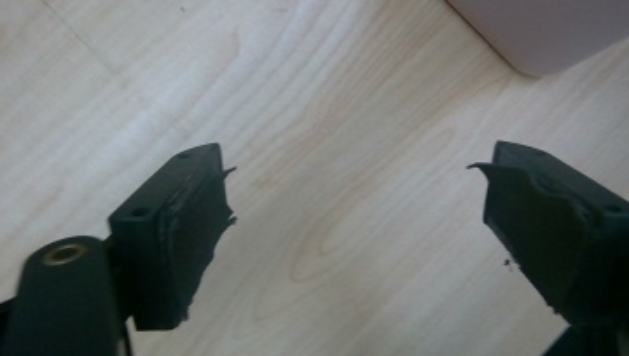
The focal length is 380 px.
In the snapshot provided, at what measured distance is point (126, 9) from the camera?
226 mm

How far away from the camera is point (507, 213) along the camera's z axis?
0.094 m

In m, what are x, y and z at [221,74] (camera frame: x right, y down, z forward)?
(-0.054, -0.060, 0.221)

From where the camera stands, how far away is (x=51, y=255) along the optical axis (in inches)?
2.80

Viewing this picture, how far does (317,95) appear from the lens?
0.218m

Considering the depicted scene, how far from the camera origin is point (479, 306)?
20.6 centimetres

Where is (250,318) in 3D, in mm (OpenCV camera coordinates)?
(-35, 77, 210)

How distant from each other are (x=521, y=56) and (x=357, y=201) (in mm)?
121

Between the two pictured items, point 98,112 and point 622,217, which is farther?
point 98,112

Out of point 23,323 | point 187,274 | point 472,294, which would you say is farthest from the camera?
point 472,294

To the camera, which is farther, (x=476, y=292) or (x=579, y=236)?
(x=476, y=292)

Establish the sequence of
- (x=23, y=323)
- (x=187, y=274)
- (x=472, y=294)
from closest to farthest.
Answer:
(x=23, y=323), (x=187, y=274), (x=472, y=294)

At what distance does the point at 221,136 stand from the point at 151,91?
0.049 metres

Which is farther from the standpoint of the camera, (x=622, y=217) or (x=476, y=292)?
(x=476, y=292)

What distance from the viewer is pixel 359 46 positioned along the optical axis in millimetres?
220

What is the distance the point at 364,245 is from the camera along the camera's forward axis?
8.31 inches

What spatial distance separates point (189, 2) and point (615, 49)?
255 mm

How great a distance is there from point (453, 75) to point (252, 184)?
13.2cm

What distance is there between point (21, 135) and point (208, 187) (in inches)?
7.57

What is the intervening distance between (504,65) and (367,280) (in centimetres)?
14.8

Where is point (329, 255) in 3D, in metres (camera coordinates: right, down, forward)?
(0.009, 0.043, 0.211)

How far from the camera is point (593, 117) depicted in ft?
0.698

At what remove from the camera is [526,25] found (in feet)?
0.598
